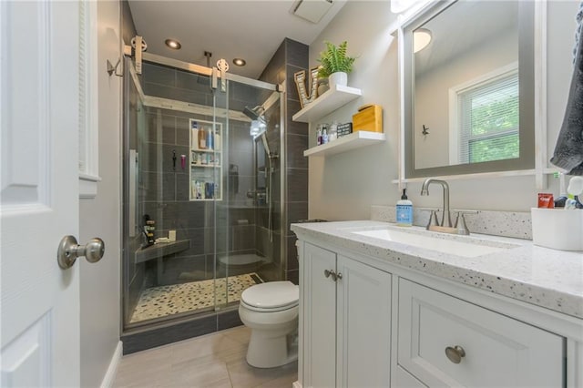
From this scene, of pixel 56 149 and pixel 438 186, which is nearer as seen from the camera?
pixel 56 149

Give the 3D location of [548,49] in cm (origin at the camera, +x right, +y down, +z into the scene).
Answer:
(87, -49, 79)

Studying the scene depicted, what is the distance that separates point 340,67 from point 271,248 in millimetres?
1728

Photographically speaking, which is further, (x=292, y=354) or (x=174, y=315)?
(x=174, y=315)

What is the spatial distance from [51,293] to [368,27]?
194 centimetres

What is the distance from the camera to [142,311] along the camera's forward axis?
6.22 feet

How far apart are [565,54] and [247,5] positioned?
185 cm

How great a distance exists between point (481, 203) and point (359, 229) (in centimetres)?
50

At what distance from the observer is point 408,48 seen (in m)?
1.27

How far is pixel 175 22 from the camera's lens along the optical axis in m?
1.93

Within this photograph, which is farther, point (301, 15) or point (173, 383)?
point (301, 15)

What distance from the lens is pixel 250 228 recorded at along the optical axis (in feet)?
8.41

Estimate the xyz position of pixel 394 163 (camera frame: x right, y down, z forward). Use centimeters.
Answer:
(59, -17, 133)

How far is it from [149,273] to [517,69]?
294 centimetres

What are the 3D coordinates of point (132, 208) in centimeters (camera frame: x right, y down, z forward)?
(-128, 11, 188)

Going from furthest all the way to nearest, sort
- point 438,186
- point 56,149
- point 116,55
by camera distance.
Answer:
1. point 116,55
2. point 438,186
3. point 56,149

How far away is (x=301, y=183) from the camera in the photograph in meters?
2.22

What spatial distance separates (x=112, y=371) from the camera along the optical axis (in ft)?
4.31

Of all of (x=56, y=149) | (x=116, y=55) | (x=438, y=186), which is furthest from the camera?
(x=116, y=55)

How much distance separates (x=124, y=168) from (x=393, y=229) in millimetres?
1812

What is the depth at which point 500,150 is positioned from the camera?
0.92m

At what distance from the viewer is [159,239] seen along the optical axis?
2.38 metres

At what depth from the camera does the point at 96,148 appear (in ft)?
3.55
